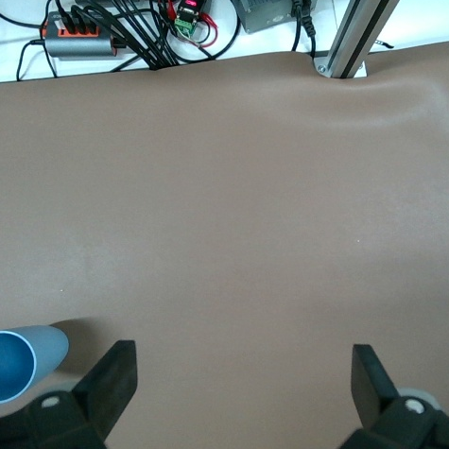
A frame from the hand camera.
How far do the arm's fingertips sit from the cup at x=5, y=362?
17.6 inches.
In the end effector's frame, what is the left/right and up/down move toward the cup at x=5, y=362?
Left: 12.6 inches; down: 5.3 inches.
